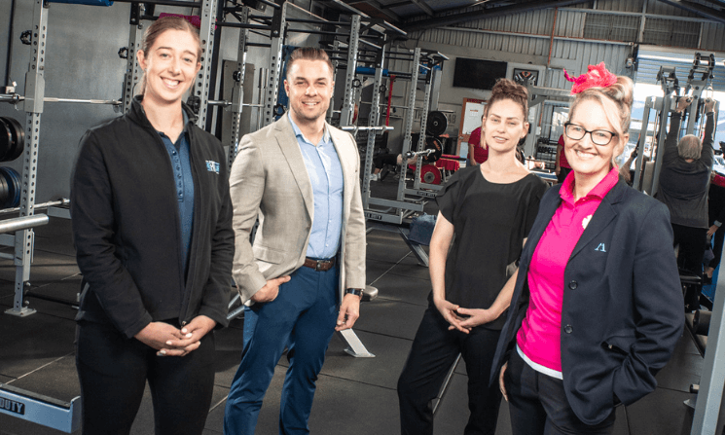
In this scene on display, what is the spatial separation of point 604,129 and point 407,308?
3.52 m

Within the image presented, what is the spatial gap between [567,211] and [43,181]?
665cm

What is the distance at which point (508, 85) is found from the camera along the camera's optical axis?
77.2 inches

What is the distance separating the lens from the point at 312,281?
6.55 ft

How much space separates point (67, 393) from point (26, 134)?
163 cm

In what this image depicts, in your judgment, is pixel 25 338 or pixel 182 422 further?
pixel 25 338

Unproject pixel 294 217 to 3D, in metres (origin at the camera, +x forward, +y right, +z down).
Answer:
(1.94, -0.22, 0.00)

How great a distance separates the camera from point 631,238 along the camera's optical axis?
4.36 feet

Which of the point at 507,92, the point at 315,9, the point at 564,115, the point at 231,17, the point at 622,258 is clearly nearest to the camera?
the point at 622,258

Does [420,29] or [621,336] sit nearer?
[621,336]

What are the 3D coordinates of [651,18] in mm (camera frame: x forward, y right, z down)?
(15451, 7459, -5148)

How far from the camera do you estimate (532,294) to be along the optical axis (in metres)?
1.53

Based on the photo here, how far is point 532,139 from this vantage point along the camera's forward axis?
14561mm

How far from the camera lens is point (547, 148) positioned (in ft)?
48.1

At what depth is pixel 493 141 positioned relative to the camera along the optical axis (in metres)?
1.94

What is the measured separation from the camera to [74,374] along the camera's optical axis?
3042mm

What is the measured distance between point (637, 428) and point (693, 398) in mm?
593

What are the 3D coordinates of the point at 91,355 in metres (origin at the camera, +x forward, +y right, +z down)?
(1.41, -0.64, 0.33)

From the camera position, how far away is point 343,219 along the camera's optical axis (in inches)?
81.7

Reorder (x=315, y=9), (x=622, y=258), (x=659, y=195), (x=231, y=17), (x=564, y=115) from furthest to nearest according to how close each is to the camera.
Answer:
(x=564, y=115) → (x=315, y=9) → (x=231, y=17) → (x=659, y=195) → (x=622, y=258)

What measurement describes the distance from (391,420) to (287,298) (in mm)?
1203

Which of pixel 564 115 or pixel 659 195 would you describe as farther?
pixel 564 115

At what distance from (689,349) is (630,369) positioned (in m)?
3.67
